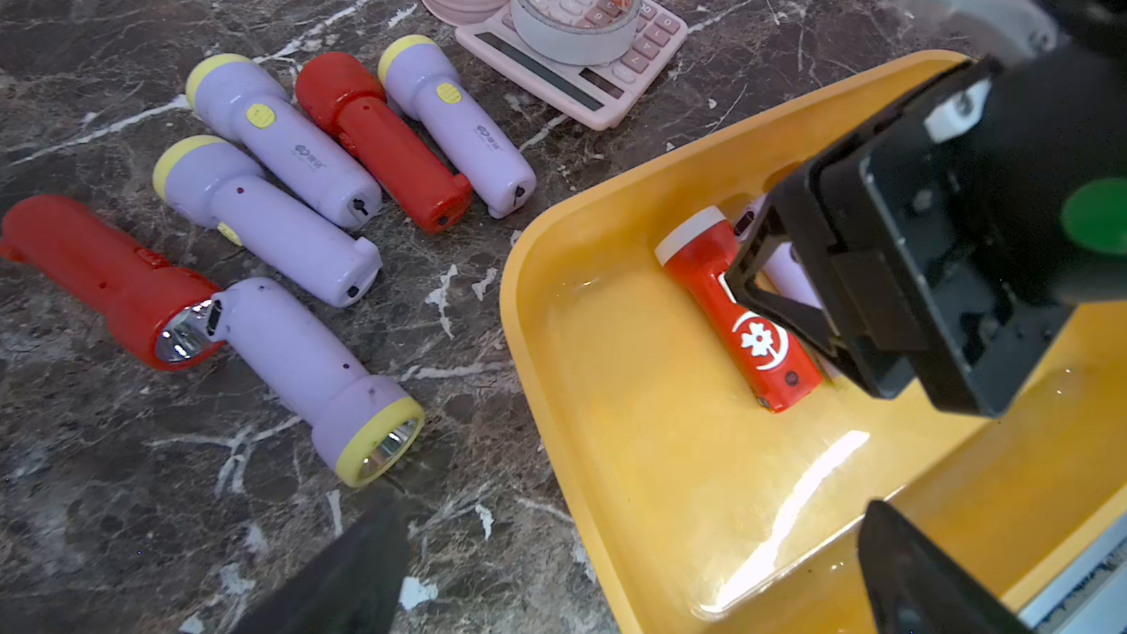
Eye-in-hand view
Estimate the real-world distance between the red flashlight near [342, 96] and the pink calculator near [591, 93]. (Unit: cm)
15
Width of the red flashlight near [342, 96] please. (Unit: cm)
3
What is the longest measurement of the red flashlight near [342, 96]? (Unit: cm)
13
